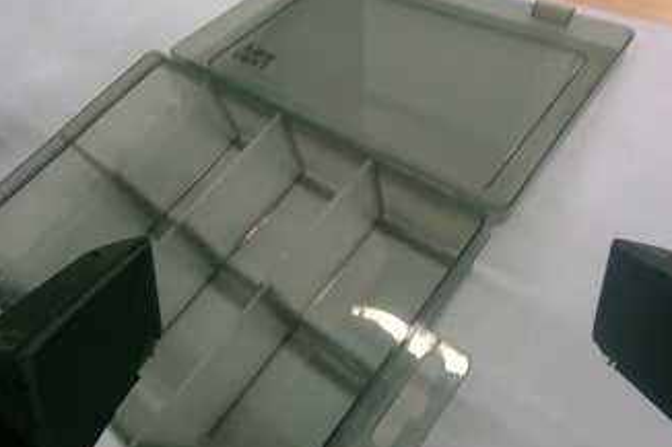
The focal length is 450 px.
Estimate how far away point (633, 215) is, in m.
0.18
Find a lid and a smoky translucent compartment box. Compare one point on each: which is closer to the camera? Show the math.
Lid: pixel (448, 73), depth ≈ 24.2 cm
Smoky translucent compartment box: pixel (277, 157), depth ≈ 20.2 cm
Compare the depths: 20.2 < 24.2
Answer: smoky translucent compartment box
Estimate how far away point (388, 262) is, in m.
0.19
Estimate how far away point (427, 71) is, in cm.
24.5
